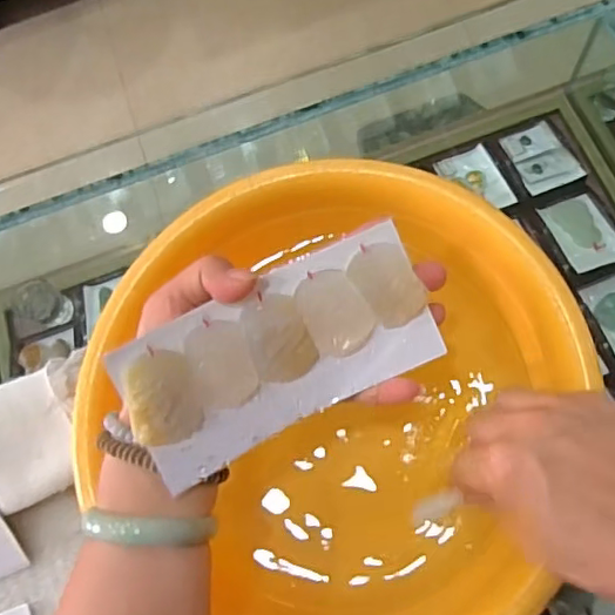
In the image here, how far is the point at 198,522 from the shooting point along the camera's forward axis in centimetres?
34.9

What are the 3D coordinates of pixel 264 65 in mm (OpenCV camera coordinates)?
(-95, -585, 1569)

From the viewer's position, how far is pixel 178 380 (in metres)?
0.333

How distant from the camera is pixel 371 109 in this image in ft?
2.104

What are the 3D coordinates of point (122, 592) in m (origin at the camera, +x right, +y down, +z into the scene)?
(-0.080, 0.125, 0.326)

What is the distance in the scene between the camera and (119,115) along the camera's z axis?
5.261 feet

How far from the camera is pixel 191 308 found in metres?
0.338

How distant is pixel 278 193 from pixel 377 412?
16.0 cm

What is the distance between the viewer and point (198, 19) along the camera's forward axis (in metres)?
1.607

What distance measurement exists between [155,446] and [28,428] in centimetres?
15.2

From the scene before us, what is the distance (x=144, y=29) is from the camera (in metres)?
1.617

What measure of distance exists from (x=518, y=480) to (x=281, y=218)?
22.0 cm

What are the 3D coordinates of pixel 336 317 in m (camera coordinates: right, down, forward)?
(0.017, 0.003, 0.350)

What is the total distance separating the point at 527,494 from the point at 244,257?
0.797ft

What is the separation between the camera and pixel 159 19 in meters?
1.619

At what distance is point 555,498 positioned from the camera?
0.288 m
